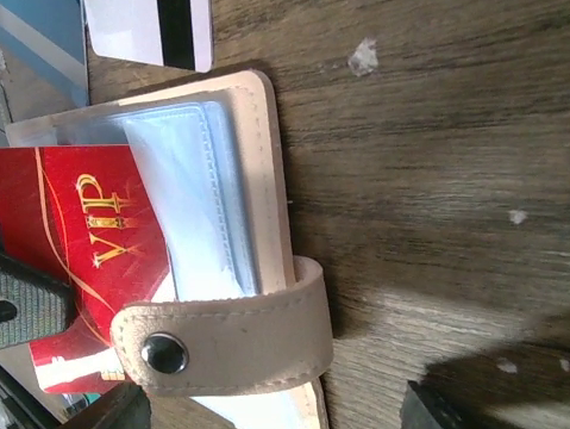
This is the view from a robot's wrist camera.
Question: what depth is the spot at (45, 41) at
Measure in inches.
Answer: 6.1

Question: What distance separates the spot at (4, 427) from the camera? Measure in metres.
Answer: 0.550

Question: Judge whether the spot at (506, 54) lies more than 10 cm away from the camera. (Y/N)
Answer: N

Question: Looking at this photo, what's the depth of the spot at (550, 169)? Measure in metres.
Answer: 0.066

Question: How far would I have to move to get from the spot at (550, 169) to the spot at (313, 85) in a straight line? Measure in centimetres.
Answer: 4.3

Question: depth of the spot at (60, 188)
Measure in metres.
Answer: 0.129

